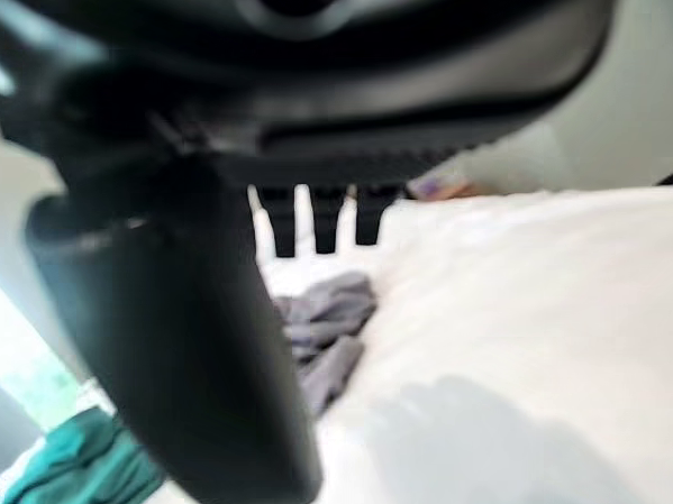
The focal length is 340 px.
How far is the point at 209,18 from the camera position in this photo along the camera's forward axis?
1.64 inches

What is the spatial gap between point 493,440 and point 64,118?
229 millimetres

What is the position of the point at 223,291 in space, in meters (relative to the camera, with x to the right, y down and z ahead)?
(-0.021, 0.007, 0.060)

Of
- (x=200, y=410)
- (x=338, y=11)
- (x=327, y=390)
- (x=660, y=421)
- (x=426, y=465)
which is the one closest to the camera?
(x=338, y=11)

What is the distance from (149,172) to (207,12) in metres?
0.025

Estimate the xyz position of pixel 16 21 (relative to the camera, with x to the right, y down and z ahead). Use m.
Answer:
(-0.039, -0.028, 0.040)

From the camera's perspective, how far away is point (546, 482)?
0.526 feet

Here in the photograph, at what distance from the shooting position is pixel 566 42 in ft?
0.158

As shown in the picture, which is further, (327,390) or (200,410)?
(327,390)

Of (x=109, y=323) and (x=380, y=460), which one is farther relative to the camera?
(x=380, y=460)

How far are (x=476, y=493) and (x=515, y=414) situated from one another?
0.048 m

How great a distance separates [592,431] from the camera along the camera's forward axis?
0.164 metres

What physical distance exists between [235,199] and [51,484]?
0.506m

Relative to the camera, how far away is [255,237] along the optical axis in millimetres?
73

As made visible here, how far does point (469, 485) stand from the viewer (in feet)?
0.592

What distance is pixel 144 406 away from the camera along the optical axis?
2.32 inches

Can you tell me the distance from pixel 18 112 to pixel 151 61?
0.021m

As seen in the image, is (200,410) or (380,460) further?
(380,460)

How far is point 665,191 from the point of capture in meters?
0.277

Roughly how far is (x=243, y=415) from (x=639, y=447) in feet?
0.595

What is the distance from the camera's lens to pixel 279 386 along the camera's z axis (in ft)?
0.230

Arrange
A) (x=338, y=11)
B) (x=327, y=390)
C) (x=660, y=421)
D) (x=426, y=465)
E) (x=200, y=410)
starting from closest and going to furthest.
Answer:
1. (x=338, y=11)
2. (x=200, y=410)
3. (x=660, y=421)
4. (x=426, y=465)
5. (x=327, y=390)

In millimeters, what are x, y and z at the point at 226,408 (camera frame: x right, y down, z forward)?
(-21, 30, 64)
